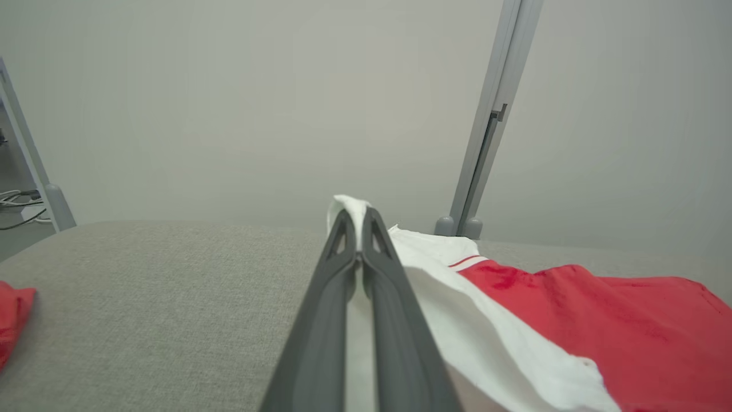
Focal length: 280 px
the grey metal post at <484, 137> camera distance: 60 centimetres
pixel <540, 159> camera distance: 61 centimetres
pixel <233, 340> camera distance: 21 centimetres
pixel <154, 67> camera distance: 53 centimetres
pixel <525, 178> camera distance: 63 centimetres
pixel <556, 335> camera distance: 23 centimetres
